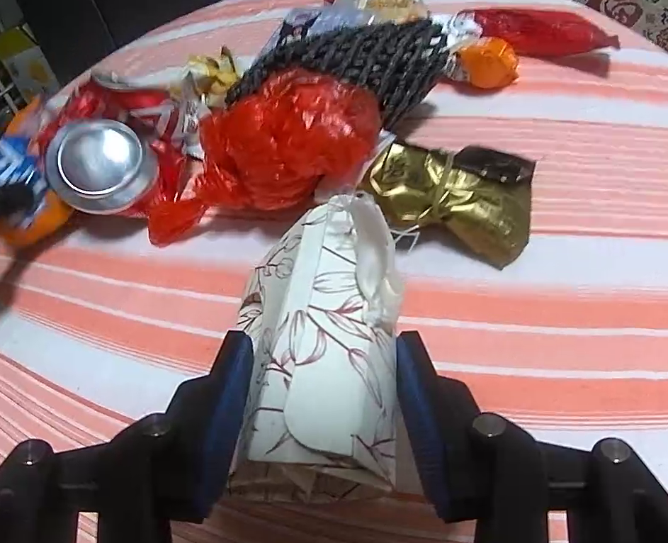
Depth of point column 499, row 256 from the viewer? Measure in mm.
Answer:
165
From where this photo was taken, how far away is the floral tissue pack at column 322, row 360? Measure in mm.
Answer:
95
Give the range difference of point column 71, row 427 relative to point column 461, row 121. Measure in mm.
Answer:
-70
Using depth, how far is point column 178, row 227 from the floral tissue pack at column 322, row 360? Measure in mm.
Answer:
143
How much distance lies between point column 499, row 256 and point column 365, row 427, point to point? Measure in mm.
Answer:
103
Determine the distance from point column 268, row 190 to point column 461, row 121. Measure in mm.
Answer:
126
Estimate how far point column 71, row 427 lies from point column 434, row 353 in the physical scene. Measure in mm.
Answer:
156
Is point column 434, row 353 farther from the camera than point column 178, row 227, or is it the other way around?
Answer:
point column 178, row 227
